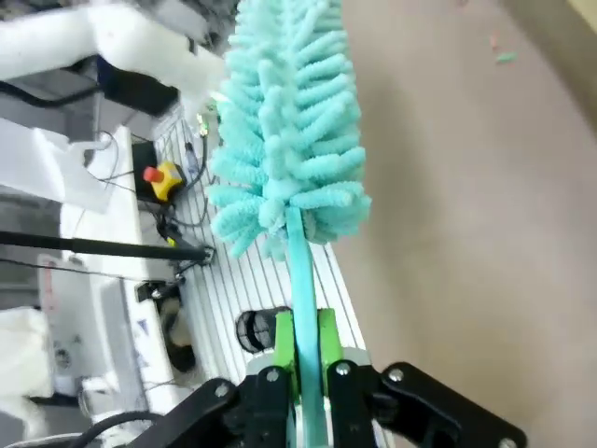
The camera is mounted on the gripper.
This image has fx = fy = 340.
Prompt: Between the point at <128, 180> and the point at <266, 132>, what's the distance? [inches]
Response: 31.2 in

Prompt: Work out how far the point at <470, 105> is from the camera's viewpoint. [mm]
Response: 371 mm

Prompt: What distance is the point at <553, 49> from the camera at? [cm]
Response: 28.8 cm

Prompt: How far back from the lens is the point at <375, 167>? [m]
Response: 0.459 m

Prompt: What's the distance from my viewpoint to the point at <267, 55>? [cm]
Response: 15.0 cm

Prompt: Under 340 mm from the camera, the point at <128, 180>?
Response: No

